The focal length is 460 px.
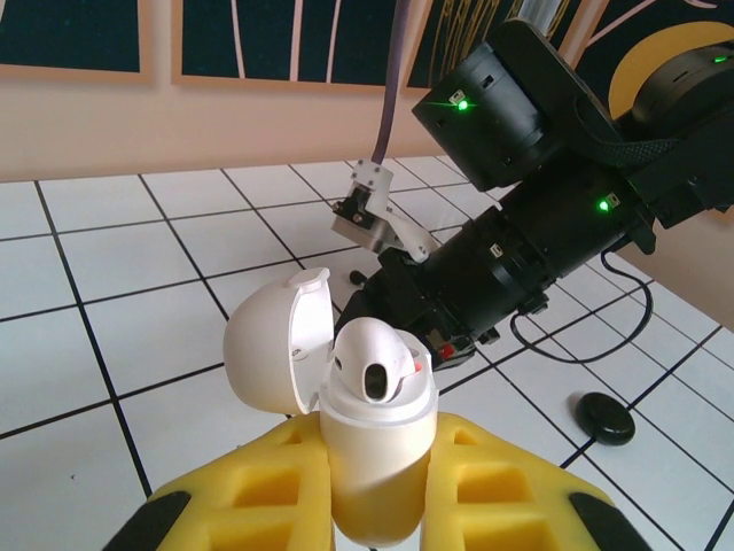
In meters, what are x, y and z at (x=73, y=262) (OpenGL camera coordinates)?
(-0.252, 0.014, -0.390)

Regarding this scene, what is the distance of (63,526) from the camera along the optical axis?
24.1cm

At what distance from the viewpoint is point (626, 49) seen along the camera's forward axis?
27.05 inches

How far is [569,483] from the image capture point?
0.066 metres

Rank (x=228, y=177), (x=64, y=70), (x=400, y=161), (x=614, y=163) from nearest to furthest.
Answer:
(x=614, y=163) → (x=64, y=70) → (x=228, y=177) → (x=400, y=161)

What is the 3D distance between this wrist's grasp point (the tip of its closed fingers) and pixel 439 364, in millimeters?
150

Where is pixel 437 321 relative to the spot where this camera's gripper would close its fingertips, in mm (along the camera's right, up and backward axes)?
(36, 12, -140)

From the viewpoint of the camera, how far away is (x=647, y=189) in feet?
0.645

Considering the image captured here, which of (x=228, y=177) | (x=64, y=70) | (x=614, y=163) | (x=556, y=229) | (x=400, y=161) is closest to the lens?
(x=614, y=163)

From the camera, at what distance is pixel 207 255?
1.461 ft

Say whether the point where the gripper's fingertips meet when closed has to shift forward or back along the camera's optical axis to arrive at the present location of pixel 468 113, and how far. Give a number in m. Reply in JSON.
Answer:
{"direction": "forward", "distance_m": 0.122}

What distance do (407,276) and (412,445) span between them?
171mm

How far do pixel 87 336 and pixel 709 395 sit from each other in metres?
0.596

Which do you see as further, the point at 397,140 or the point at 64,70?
the point at 397,140

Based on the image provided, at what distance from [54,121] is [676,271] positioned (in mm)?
837

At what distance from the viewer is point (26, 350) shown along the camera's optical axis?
31.4cm

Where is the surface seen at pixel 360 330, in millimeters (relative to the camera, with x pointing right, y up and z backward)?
(-1, -9, -76)

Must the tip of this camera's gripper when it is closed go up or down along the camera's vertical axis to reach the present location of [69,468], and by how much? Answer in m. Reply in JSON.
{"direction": "down", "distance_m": 0.078}

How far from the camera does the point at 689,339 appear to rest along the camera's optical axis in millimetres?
557

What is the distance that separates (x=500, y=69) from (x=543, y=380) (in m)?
0.312

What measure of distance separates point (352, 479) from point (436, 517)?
0.048 ft

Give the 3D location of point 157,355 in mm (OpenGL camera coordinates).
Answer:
(-156, -58, -340)

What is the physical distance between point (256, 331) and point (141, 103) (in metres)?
0.514

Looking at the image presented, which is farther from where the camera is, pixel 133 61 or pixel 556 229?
pixel 133 61

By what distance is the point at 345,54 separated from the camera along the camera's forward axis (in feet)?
1.996

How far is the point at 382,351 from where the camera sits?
7.3cm

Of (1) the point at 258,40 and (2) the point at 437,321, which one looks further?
(1) the point at 258,40
